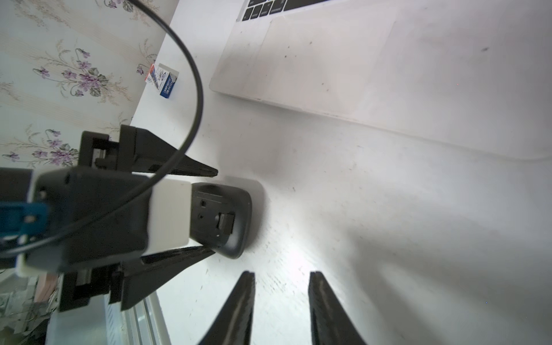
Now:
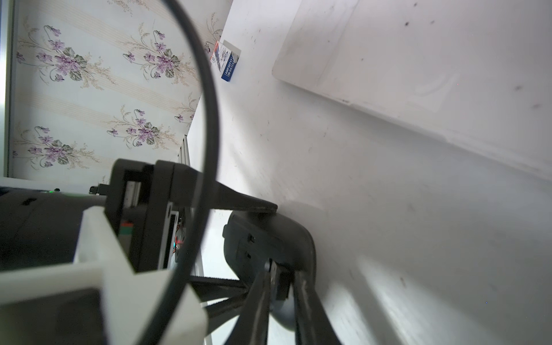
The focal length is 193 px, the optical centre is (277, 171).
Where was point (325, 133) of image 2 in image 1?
[249, 122]
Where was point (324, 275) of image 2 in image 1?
[255, 210]
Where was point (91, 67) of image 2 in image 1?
out of view
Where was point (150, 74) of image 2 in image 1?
[70, 92]
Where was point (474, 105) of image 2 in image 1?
[312, 93]
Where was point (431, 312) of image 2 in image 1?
[306, 196]
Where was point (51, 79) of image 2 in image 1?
out of view
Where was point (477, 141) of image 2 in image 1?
[314, 109]
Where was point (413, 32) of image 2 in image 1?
[288, 60]
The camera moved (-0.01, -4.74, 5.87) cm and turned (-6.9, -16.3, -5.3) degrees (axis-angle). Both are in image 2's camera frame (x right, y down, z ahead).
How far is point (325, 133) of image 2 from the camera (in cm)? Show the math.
Same point in image 1: (249, 122)
Lens distortion: small
With the camera's turn undone = (249, 122) rotated by (6.9, 16.3, 5.3) degrees = (310, 96)
Disparity in y = 96 - 133 = -37 px
Pixels from centre = 96 - 171 = -75 px
Depth = (focal length * move down - pixels from centre * move ahead) / disparity = (193 * (-4.74) - (-75) * 5.87) / (-37) = (-914.82 - (-440.25)) / (-37) = -474.57 / (-37) = 12.8 cm
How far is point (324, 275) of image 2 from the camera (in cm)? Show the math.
Same point in image 1: (255, 210)
Lens distortion: small, but non-square pixels can throw off triangulation
Depth by eye: about 11.8 cm
